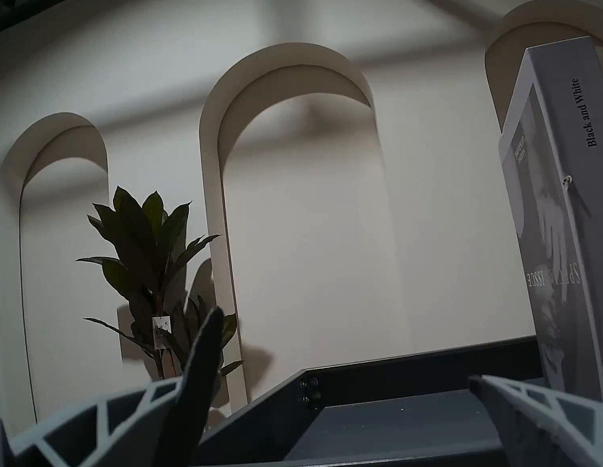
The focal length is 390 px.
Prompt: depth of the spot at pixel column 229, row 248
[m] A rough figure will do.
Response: The spot at pixel column 229, row 248 sits about 1.91 metres away.

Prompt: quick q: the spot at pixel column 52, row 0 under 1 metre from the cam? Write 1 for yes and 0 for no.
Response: 0

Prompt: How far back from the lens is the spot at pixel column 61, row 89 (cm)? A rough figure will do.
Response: I'd estimate 209 centimetres.

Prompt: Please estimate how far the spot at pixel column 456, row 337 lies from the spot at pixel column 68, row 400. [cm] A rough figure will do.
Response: It's about 197 centimetres.

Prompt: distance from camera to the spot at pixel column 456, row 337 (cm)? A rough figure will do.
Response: It's 141 centimetres away.

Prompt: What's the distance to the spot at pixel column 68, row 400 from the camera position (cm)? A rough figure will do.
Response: Somewhere near 196 centimetres.

